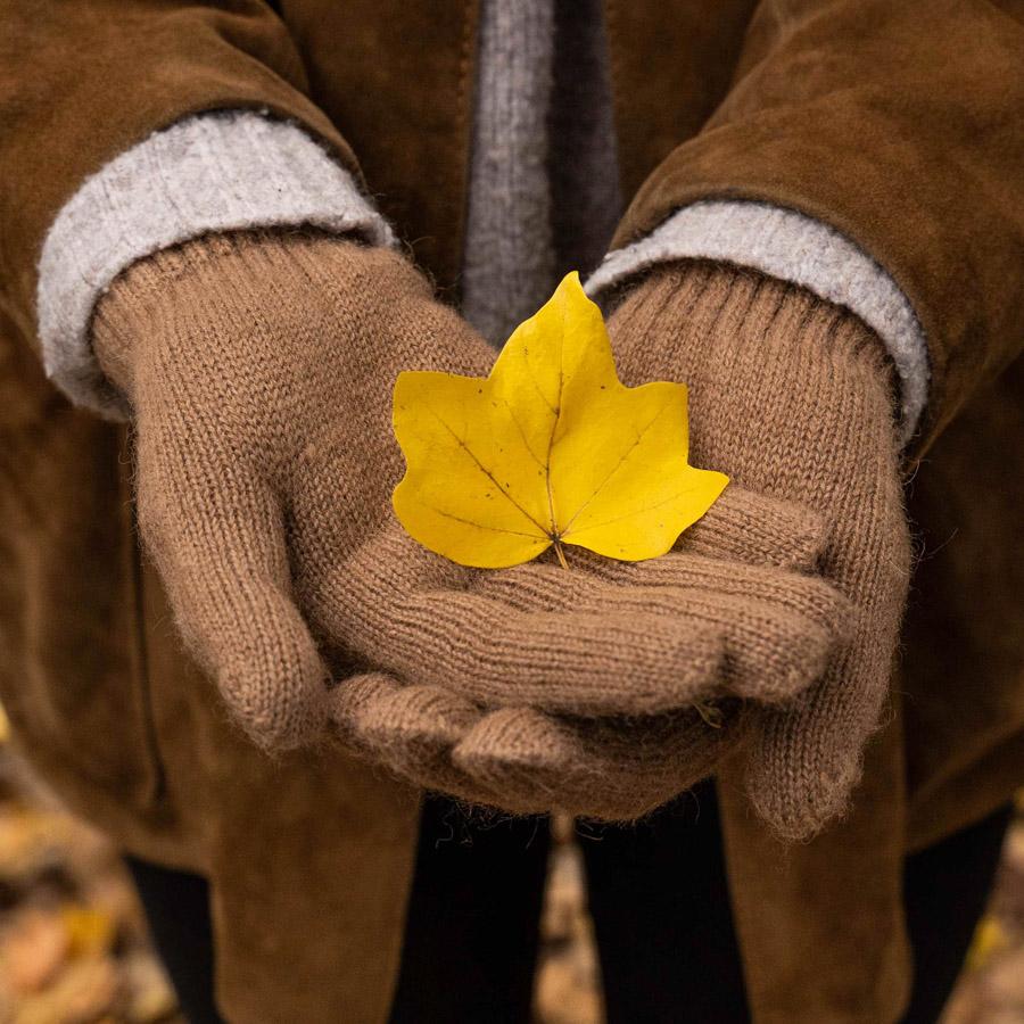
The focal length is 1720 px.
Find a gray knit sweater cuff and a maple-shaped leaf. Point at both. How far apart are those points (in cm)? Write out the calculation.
Gray knit sweater cuff: at (176, 213), depth ≈ 39.6 cm
Maple-shaped leaf: at (547, 449), depth ≈ 39.8 cm
Offset in the image plane ≈ 10.1 cm
Depth offset = 39.8 − 39.6 = 0.2 cm
Straight-line distance = √(offset in the image plane² + depth offset²) = √(10.1² + 0.2²) = 10.1 cm
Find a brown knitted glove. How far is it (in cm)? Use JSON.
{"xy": [328, 525], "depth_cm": 38.3}
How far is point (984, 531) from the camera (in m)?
0.47
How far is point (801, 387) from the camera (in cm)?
38.2
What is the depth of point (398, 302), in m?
0.41
